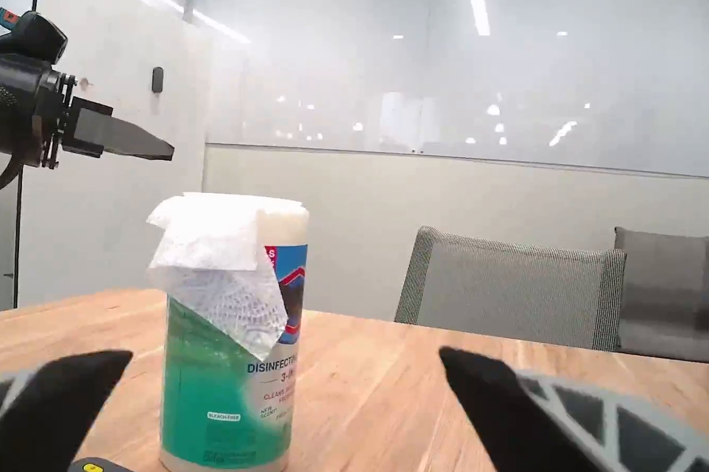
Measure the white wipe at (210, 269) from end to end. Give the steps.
Real span ≈ 10.5 cm
Opposite edges: (192, 193), (227, 335)
Span in pixels = sqrt((227 - 192)^2 + (335 - 193)^2) = 146 px
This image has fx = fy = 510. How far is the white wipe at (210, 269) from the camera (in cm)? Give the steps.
Distance from the camera = focal length * real span / span in pixels = 510 * 10.5 / 146 = 36.7 cm
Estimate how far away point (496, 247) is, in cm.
110.2
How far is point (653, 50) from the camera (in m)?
2.191
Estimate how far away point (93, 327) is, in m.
0.757
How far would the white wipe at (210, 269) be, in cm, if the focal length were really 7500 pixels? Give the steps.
Distance from the camera = focal length * real span / span in pixels = 7500 * 10.5 / 146 = 539.4 cm
